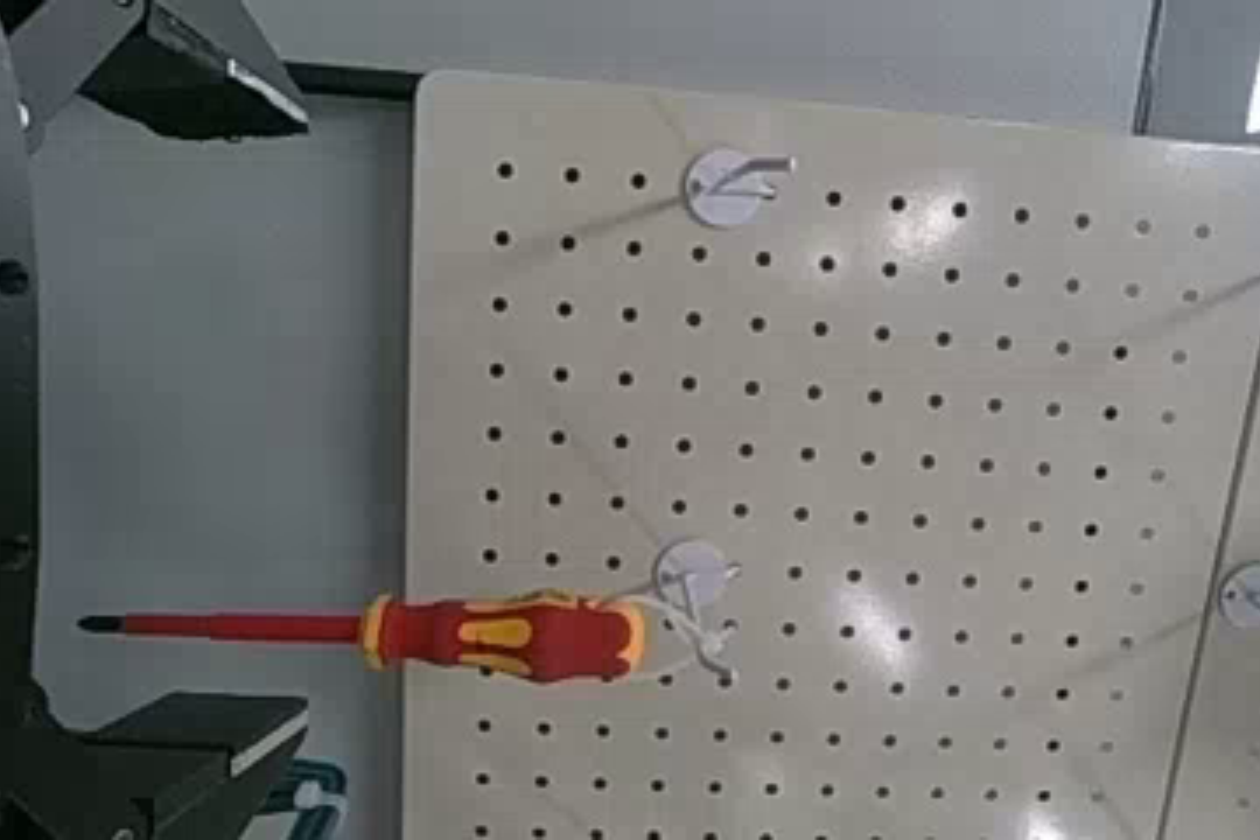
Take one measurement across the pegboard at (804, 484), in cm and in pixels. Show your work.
Physical size: about 39.3 cm
Edges: (409, 452), (1219, 518)
Size in the image = sqrt((1219 - 409)^2 + (518 - 452)^2) = 813 px
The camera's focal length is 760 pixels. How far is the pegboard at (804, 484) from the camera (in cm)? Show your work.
Distance from the camera = focal length * physical size / size in the image = 760 * 39.3 / 813 = 36.7 cm
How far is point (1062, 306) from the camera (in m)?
0.351
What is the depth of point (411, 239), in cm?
35.6
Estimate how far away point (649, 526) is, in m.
0.358
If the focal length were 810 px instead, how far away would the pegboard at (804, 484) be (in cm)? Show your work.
Distance from the camera = focal length * physical size / size in the image = 810 * 39.3 / 813 = 39.2 cm
